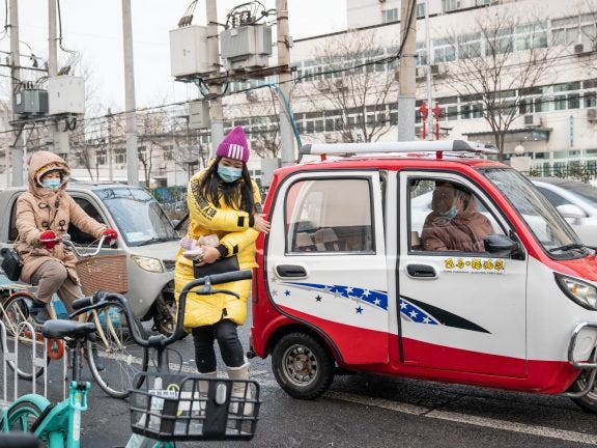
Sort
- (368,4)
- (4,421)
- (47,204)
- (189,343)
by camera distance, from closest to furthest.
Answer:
(4,421) → (47,204) → (189,343) → (368,4)

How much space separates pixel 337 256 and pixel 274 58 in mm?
45177

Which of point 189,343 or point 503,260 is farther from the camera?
point 189,343

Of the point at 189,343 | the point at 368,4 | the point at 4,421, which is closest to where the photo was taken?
the point at 4,421

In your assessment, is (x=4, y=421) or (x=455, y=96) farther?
(x=455, y=96)

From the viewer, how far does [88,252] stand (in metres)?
8.74

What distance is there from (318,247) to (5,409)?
8.17 ft

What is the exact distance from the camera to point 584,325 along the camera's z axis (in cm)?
498

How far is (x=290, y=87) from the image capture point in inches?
651

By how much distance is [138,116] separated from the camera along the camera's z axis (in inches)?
2149

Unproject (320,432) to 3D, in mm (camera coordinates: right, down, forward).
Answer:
(153, 1430, 5375)

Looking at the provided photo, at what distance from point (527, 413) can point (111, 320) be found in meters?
3.27

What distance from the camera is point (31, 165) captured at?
7210 millimetres

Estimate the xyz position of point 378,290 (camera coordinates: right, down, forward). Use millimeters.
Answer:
(579, 482, 5663)

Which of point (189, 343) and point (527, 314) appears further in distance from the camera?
point (189, 343)

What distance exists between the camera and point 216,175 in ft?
17.0

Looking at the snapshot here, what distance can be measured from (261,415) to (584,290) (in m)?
2.45

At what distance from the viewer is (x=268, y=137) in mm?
46971

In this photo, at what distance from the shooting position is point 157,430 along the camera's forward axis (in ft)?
9.33

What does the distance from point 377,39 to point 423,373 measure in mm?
40423

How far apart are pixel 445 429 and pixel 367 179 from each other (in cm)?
185

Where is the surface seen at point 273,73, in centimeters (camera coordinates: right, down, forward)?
(-57, -338, 1759)

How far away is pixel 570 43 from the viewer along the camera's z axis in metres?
42.2
